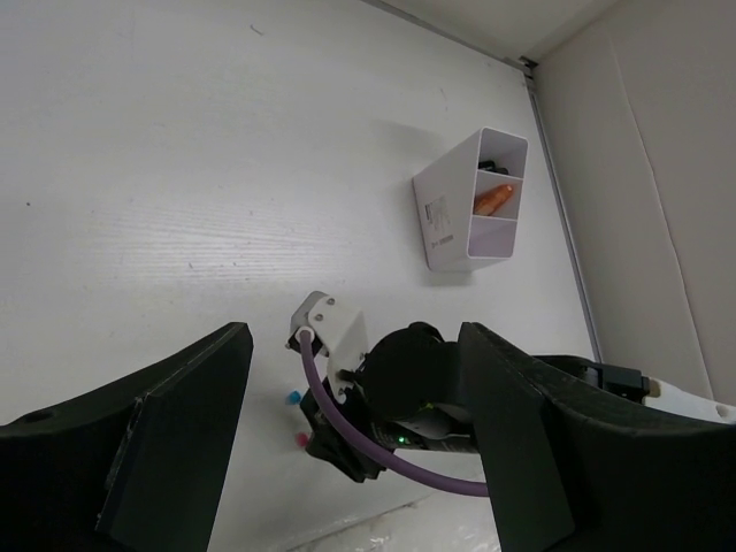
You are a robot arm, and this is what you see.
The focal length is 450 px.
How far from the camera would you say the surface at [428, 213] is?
0.610 m

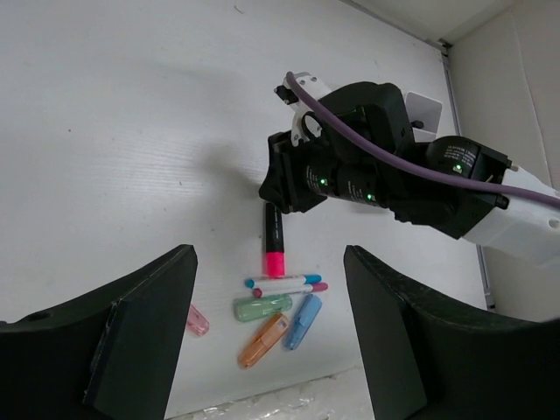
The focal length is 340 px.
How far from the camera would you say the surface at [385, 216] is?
0.635 m

